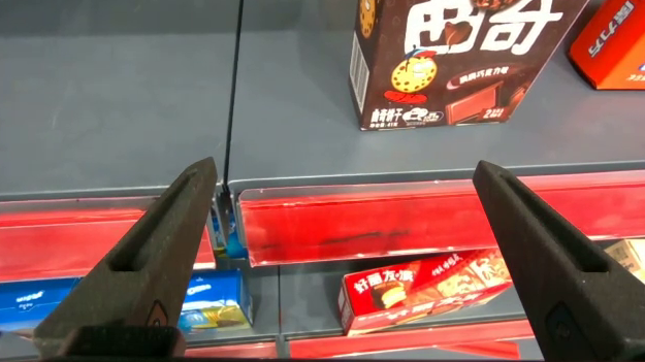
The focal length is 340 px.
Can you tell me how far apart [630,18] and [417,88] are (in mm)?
139

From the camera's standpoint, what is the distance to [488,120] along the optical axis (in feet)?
0.632

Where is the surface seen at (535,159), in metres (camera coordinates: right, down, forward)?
(0.118, -0.012, 0.184)

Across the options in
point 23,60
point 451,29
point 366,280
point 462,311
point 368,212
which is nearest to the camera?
point 451,29

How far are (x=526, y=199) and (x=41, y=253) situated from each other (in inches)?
8.50

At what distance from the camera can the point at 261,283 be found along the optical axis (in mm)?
527

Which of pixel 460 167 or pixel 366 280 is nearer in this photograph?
pixel 460 167

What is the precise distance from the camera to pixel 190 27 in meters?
0.242

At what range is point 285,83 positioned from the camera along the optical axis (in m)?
0.212

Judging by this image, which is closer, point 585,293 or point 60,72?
point 585,293

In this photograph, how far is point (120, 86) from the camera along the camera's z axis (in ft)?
0.677

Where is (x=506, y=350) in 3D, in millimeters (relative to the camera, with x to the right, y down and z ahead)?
(286, 263, 516)

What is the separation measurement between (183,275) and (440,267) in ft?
1.326

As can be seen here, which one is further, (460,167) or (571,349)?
(460,167)

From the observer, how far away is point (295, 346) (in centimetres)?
48.9

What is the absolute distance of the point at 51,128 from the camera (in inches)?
7.33

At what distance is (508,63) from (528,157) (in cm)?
5.5

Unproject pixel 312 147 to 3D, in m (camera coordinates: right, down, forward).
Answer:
(-0.006, -0.018, 0.184)

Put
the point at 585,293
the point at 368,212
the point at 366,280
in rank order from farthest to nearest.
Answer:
the point at 366,280, the point at 368,212, the point at 585,293

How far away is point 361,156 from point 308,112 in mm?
44

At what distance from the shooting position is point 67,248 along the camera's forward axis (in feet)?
0.549

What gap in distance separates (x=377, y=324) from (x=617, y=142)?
1.132ft

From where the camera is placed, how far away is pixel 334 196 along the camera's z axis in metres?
0.168
